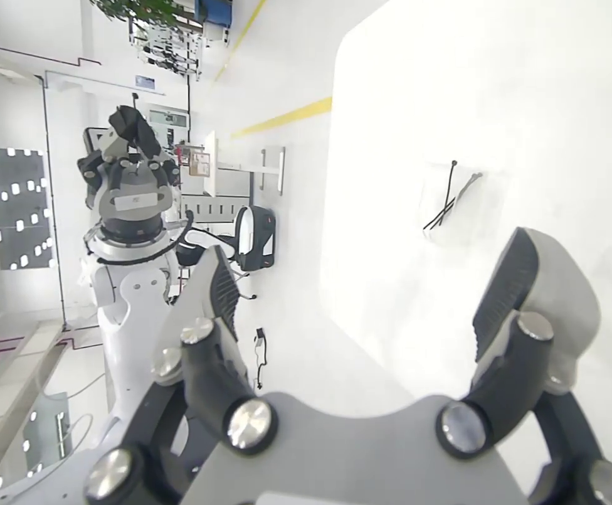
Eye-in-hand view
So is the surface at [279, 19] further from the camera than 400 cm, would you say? nope
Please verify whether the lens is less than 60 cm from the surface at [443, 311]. yep
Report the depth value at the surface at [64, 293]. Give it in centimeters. roughly 759.2 cm
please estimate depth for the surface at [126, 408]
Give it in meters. roughly 0.501 m
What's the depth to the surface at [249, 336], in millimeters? roughly 4291 mm
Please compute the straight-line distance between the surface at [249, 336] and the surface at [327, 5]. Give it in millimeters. roughly 3923 mm
